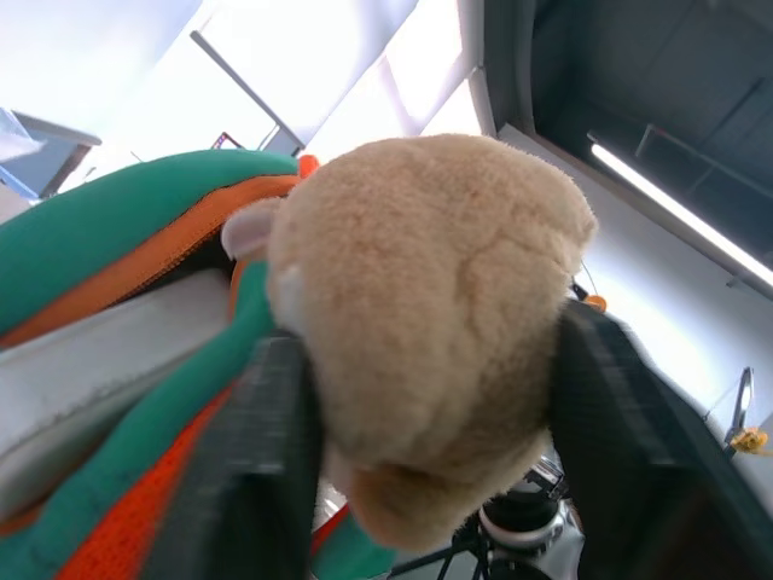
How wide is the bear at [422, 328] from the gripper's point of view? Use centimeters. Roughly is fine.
5 cm

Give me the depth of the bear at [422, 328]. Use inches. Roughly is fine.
3 in

